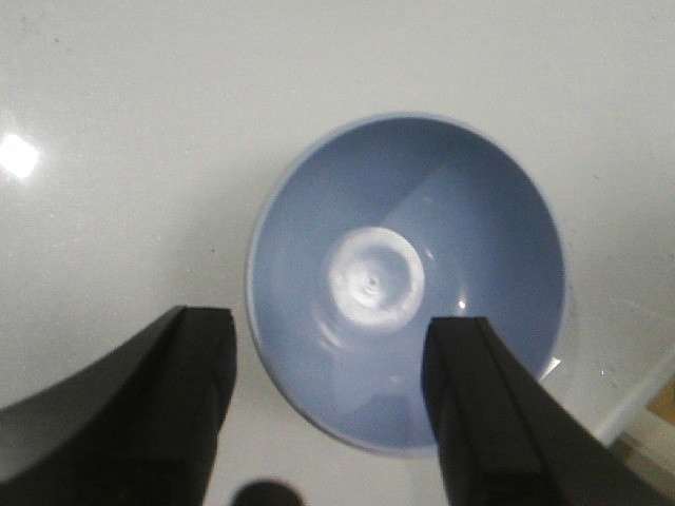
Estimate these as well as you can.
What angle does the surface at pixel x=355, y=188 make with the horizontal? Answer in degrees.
49 deg.

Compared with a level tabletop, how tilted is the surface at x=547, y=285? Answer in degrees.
59 deg.

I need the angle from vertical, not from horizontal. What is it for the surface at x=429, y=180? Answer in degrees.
32 deg.

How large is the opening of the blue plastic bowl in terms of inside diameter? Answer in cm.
12 cm.

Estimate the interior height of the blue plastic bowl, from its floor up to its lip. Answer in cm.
7 cm.

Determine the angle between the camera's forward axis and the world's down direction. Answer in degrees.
8 deg.

